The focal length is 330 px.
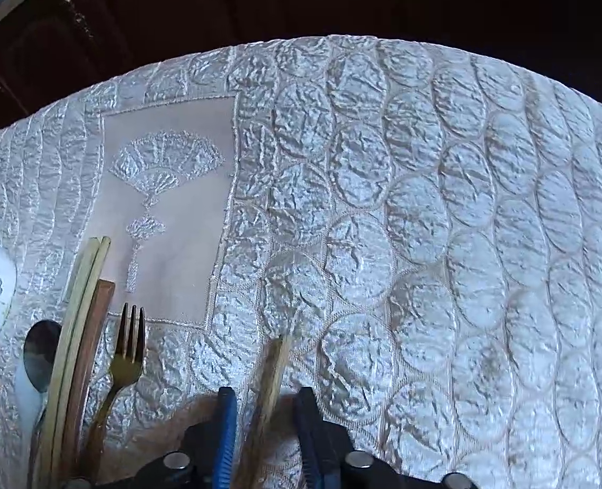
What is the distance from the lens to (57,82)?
65.3 cm

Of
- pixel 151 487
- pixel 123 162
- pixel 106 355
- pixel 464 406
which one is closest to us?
pixel 151 487

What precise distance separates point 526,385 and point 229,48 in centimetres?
23.4

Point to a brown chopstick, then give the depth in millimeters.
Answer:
(271, 380), 119 millimeters

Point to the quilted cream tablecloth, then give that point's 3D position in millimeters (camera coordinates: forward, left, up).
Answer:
(441, 216), at (143, -65, 16)

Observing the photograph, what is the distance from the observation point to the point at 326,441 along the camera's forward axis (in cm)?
8.0

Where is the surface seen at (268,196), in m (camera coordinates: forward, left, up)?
(0.157, 0.015, 0.024)

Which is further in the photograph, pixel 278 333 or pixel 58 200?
pixel 58 200

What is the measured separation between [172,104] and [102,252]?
9.6 cm

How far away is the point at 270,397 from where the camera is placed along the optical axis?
11.5 cm

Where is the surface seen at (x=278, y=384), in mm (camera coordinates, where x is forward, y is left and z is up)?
(118, 8, -54)

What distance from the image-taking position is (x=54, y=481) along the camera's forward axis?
3.47 inches

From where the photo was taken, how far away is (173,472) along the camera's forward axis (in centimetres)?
6.0

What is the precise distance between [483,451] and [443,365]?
0.129ft

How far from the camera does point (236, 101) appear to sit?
16.6cm

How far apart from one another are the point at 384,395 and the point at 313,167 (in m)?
0.107

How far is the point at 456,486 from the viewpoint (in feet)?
0.187

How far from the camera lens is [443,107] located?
0.148 meters

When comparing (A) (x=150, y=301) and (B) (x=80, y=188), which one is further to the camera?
(B) (x=80, y=188)
